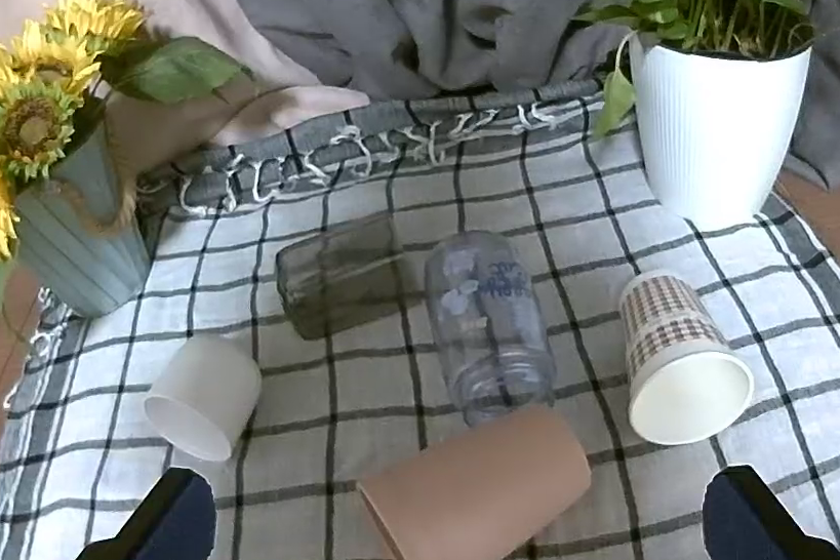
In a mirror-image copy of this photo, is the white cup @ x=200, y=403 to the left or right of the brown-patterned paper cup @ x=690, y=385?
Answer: right
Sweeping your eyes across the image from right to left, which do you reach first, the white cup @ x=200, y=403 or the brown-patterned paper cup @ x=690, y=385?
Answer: the brown-patterned paper cup
